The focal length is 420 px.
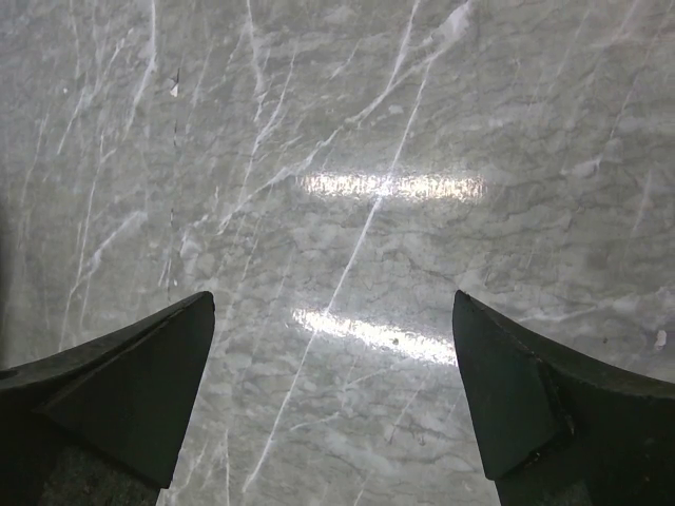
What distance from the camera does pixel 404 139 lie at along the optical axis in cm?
24.0

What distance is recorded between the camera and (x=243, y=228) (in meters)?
0.307

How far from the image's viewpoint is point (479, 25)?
21.6 centimetres

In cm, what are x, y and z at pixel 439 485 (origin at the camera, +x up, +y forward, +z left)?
(-13.5, 23.7, -5.4)

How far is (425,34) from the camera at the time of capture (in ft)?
0.758

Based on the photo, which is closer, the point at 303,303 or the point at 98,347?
the point at 98,347

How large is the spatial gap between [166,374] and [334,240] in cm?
16.6

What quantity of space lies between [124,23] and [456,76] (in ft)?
1.045

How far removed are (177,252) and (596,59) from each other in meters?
0.313

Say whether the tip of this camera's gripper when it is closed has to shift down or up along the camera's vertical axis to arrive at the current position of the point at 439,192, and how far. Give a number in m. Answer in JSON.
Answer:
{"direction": "up", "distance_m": 0.051}

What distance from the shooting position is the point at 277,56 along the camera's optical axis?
11.20 inches

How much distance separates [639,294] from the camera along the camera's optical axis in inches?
7.30

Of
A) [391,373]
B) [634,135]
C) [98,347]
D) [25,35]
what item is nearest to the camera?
[98,347]

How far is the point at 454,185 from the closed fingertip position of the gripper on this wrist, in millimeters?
114

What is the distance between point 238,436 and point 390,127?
0.253 m

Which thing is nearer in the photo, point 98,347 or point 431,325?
point 98,347

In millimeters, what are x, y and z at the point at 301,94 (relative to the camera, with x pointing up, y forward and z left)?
(104, 276, 30)

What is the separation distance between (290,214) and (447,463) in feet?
0.595

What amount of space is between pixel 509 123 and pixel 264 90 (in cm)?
17.0

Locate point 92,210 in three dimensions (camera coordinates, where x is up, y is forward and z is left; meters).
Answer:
(0.041, 0.410, 0.252)

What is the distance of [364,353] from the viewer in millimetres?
259

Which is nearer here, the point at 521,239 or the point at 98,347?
the point at 98,347

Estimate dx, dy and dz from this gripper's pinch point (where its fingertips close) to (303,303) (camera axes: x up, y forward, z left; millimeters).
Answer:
(-17, 132, 24)

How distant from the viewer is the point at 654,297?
18.3cm

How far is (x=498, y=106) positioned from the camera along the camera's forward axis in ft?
0.700

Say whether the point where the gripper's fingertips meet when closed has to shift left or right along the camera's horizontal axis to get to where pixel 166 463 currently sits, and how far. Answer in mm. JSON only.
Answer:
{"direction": "left", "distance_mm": 43}

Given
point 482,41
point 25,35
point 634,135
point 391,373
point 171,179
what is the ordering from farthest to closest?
point 25,35 > point 171,179 > point 391,373 > point 482,41 > point 634,135
